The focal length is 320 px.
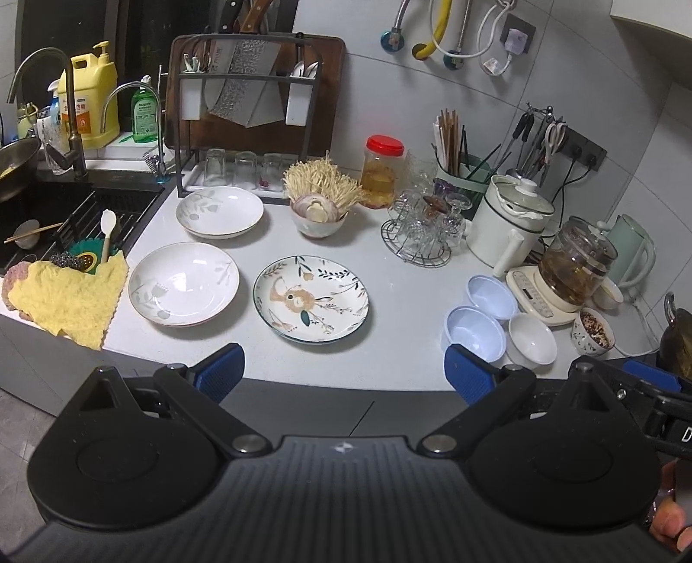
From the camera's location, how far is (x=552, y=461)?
0.047 m

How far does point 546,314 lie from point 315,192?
54.8 centimetres

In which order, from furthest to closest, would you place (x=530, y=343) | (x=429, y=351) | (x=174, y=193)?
(x=174, y=193) > (x=530, y=343) > (x=429, y=351)

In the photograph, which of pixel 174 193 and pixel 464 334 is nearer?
pixel 464 334

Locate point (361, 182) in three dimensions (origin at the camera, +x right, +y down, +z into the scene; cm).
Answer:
(3.8, -22.2, 79.3)

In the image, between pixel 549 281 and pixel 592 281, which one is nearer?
pixel 592 281

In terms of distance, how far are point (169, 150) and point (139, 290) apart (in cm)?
49.9

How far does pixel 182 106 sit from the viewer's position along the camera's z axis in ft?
1.795

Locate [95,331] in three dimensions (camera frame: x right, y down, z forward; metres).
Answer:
(-0.386, 0.090, 0.385)

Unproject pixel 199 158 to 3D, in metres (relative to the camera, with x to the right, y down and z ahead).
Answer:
(-0.390, -0.302, 0.768)

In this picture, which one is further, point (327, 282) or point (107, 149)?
point (107, 149)

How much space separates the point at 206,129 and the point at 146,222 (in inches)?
10.32

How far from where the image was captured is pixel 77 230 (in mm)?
610

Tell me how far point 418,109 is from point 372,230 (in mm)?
340

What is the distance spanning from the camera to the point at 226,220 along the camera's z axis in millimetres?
648

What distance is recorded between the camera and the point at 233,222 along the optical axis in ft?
2.120

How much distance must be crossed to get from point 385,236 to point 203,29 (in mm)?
789

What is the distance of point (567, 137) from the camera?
27.65 inches

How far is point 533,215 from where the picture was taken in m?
0.611

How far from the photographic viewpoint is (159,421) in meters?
0.061

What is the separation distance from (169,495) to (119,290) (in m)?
0.545

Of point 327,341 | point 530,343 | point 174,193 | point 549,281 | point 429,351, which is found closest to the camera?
point 327,341

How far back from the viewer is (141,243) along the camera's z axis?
550 millimetres
